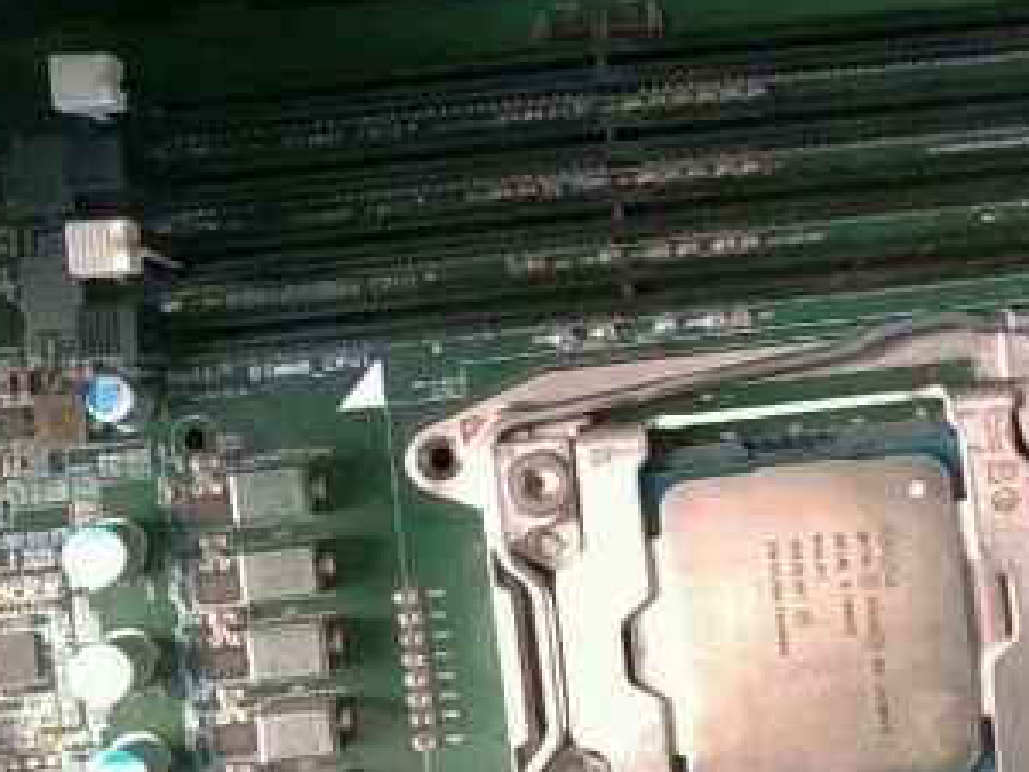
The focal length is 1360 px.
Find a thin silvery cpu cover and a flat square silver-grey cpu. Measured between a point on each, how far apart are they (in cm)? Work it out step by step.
Thin silvery cpu cover: pixel (622, 739), depth ≈ 17.6 cm
Flat square silver-grey cpu: pixel (811, 615), depth ≈ 17.7 cm
Gap across the image ≈ 2.9 cm
Depth gap = 17.7 − 17.6 = 0.1 cm
Distance = √(gap across the image² + depth gap²) = √(2.9² + 0.1²) = 2.9 cm
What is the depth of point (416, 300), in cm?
18.2
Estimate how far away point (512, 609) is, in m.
0.18
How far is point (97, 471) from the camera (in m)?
0.18
